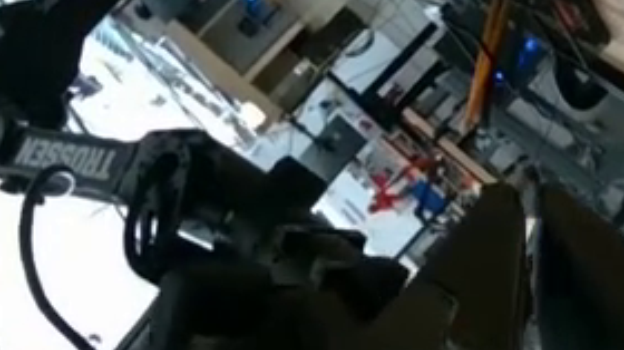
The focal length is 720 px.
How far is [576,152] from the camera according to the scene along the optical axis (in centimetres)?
367.3

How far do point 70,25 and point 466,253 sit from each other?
530 mm

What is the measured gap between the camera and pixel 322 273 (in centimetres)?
30.2

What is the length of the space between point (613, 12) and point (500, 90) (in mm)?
143

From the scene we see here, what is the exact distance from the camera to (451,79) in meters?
4.293

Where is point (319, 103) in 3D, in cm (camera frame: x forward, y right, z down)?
(482.1, 6.5, -47.0)

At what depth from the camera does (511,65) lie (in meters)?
0.693

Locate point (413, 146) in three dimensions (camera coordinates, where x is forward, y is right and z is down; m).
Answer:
(4.322, 0.611, -0.172)

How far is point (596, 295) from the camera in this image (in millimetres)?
69

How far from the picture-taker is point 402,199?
429.0cm

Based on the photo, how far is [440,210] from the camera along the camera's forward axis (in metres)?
4.119

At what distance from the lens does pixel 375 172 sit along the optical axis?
14.567 ft

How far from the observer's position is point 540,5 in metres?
0.659

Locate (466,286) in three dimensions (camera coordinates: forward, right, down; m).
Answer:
(0.072, 0.015, 0.011)
